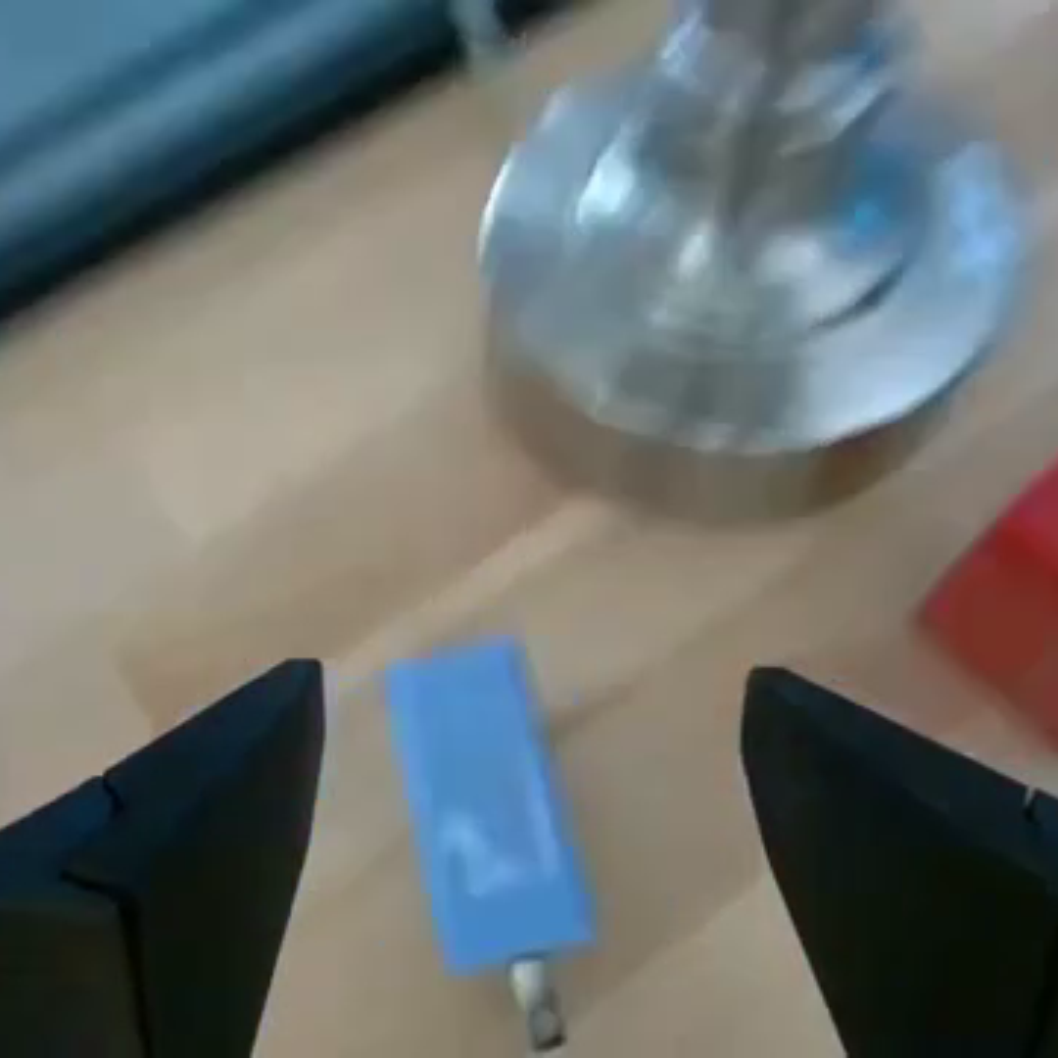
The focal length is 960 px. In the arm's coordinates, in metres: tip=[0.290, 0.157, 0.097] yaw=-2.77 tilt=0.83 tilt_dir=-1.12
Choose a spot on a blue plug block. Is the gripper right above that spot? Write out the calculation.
Blue plug block: pixel (501, 868)
Where the gripper would land: (530, 812)
Gap right in the picture ≈ -0.005 m
Gap up in the picture ≈ -0.009 m
Picture right, in the arm's axes = (cos(yaw), sin(yaw)) = (cos(-2.77), sin(-2.77)) = (-0.932, -0.363)
Picture up, in the arm's axes = (-sin(yaw), cos(yaw)) = (0.363, -0.932)
Move = gap right × picture right + gap up × picture up = -0.005 × (-0.932, -0.363) + (-0.009) × (0.363, -0.932) = (0.001, 0.010) m
New position = tip + move = (0.290, 0.157) + (0.001, 0.010) = (0.291, 0.167) m
Distance to move = √(0.001² + 0.010²) = 0.010 m
Lined up (within 0.02 m)? 0.010 < 0.02, so yes
